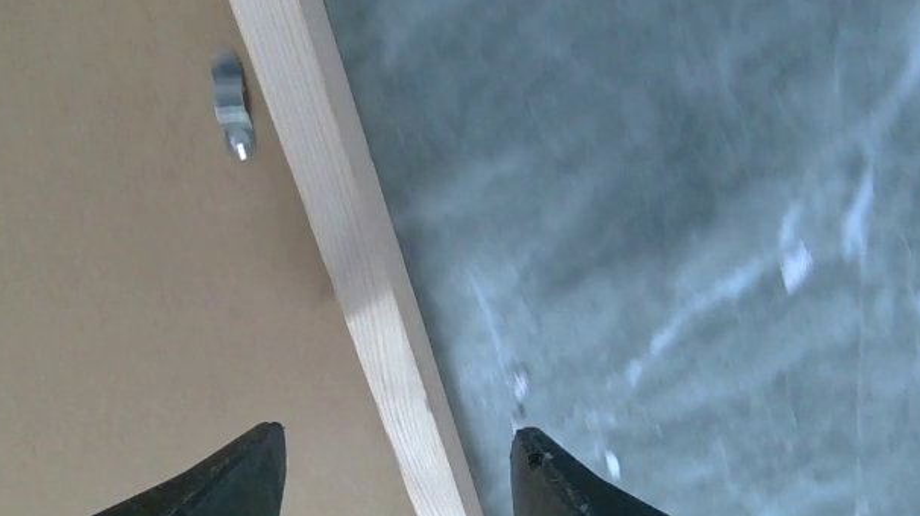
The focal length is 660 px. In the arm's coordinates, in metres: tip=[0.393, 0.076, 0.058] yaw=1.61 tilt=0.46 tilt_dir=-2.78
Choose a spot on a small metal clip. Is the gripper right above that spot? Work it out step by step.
Small metal clip: pixel (225, 67)
Where the gripper would land: (420, 379)
Gap right in the picture ≈ -0.047 m
Gap up in the picture ≈ 0.077 m
Picture right, in the arm's axes = (cos(yaw), sin(yaw)) = (cos(1.61), sin(1.61)) = (-0.039, 0.999)
Picture up, in the arm's axes = (-sin(yaw), cos(yaw)) = (-0.999, -0.039)
Move = gap right × picture right + gap up × picture up = -0.047 × (-0.039, 0.999) + 0.077 × (-0.999, -0.039) = (-0.075, -0.050) m
Target = tip + move = (0.393, 0.076) + (-0.075, -0.050) = (0.318, 0.026) m
Length of the move = √((-0.075)² + (-0.050)²) = 0.090 m
Lined up (within 0.02 m)? 0.090 ≥ 0.02, so no
